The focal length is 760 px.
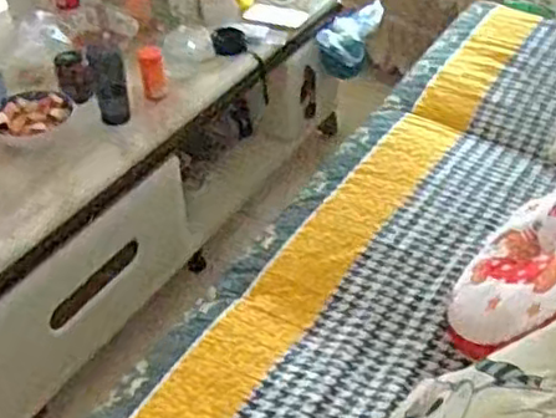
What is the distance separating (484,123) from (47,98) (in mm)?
888

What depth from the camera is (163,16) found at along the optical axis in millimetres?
1748

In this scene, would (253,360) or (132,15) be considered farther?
(132,15)

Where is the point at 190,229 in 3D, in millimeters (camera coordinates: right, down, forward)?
(-192, 45, 1732)

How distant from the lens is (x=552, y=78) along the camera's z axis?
166.8 cm

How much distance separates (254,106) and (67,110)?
1.500 feet

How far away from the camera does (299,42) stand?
1799mm

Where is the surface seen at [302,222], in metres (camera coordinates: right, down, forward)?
(0.047, 0.024, 1.419)

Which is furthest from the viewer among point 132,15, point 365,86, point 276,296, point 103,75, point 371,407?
point 365,86

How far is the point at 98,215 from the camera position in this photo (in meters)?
1.432

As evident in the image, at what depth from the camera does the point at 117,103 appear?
1.564 m

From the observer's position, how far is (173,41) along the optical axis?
161.6 cm

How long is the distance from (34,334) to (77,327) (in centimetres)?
9.8

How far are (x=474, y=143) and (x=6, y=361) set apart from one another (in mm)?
979

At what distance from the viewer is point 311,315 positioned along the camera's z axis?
1283 mm

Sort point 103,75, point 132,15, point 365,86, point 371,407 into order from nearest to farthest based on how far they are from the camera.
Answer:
point 371,407, point 103,75, point 132,15, point 365,86

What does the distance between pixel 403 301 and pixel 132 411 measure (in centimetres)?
46.3

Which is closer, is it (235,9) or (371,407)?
(371,407)

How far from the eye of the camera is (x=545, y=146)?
1.542 metres

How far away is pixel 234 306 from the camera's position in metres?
1.298

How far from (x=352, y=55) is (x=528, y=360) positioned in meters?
1.029

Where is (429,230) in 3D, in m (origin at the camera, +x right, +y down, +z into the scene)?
(0.277, 0.040, 1.378)
